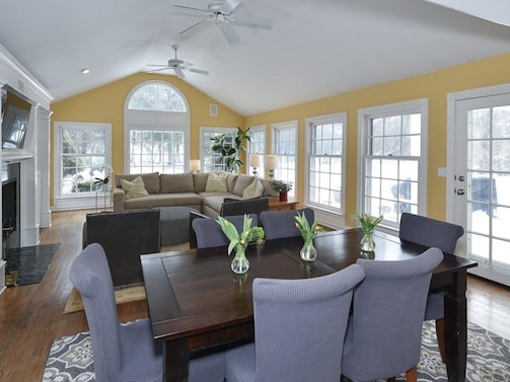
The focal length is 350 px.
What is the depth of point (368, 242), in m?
2.203
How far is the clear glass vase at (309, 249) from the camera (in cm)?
201.6
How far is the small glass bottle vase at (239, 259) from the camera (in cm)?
183.2
